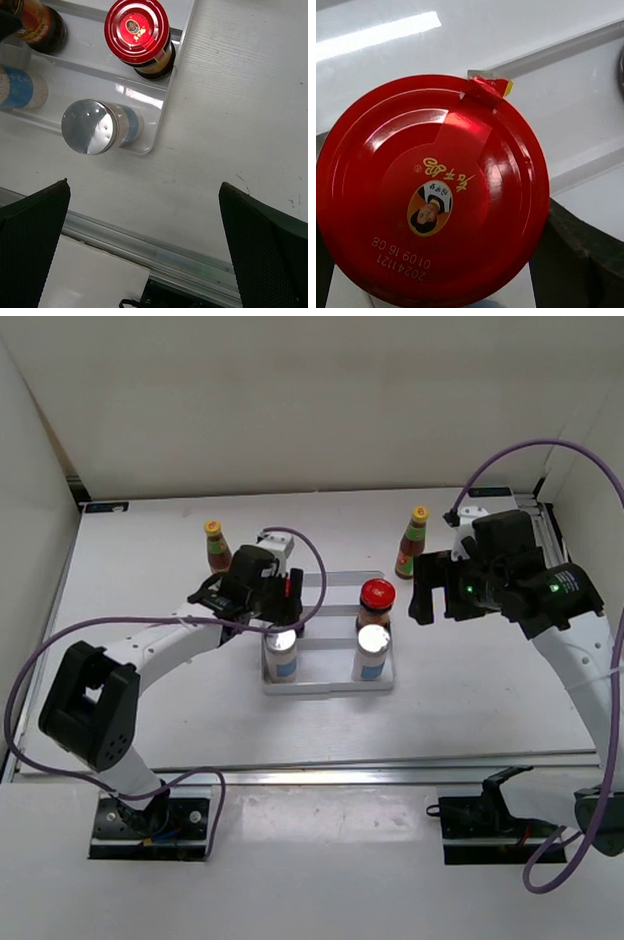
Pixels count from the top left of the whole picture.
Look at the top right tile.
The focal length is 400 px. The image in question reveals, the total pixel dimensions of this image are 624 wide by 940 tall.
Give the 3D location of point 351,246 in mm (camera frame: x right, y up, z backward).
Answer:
(-32, -25, -106)

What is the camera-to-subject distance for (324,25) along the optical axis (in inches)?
9.10

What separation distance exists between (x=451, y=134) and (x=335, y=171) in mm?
33

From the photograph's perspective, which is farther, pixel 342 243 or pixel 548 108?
pixel 548 108

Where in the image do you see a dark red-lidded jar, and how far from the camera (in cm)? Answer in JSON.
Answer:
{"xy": [432, 192], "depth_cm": 10.6}

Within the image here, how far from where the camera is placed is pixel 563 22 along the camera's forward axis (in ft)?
0.86

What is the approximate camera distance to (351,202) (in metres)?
0.11

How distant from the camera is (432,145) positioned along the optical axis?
10.6 cm

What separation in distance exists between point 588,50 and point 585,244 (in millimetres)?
203

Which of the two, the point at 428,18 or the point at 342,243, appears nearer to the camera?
the point at 342,243

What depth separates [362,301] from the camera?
245 mm

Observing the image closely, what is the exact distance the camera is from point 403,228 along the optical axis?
0.11 m

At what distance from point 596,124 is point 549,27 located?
0.07 m

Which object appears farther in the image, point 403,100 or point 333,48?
point 333,48

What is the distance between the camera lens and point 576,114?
26.5 centimetres

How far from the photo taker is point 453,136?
0.350 feet

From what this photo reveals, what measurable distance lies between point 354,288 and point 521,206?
6.81 inches

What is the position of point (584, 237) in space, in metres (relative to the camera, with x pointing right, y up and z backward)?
(0.027, -0.020, -0.096)
